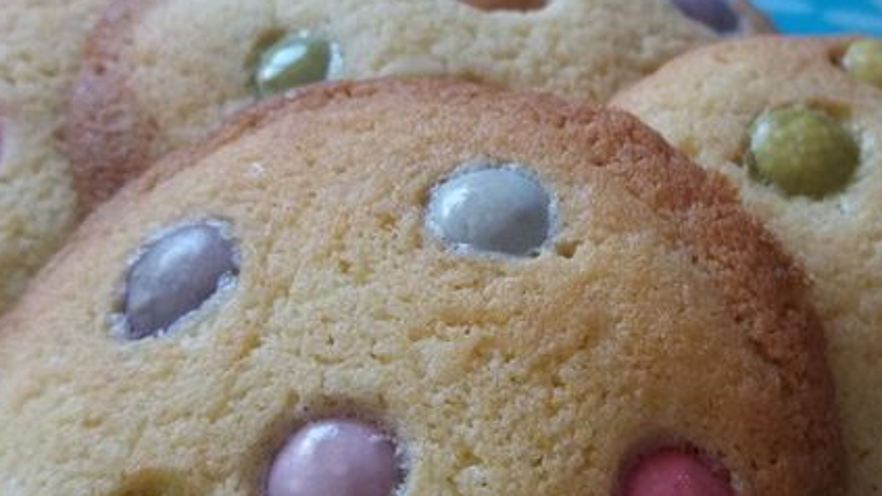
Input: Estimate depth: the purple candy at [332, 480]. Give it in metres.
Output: Approx. 0.224 m.
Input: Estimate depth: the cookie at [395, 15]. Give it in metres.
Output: Approx. 0.279 m.
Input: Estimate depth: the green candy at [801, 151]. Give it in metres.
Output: Approx. 0.261 m.
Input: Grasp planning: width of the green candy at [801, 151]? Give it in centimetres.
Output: Approx. 1.3 cm.
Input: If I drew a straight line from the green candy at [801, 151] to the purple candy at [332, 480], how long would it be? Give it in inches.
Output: Approx. 2.9 in.
